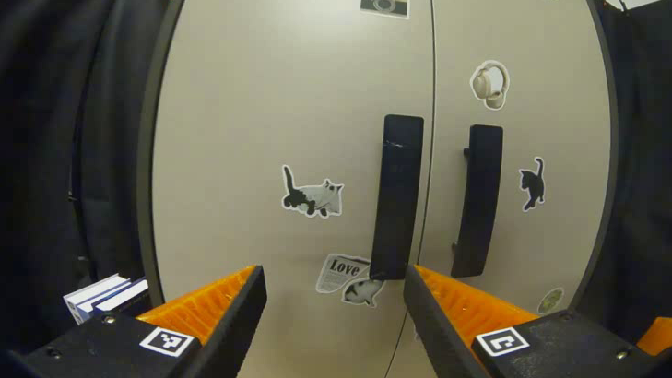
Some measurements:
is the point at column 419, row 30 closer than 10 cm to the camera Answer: no
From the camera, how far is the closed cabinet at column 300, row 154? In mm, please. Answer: About 197 mm from the camera.
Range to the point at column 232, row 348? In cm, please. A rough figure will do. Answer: It's roughly 9 cm from the lens.
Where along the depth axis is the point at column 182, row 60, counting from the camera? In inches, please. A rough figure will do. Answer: 7 in or so.
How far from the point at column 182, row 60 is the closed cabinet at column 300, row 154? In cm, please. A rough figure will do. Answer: It comes to 13 cm.
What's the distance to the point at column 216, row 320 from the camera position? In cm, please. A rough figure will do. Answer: It's roughly 10 cm from the lens.
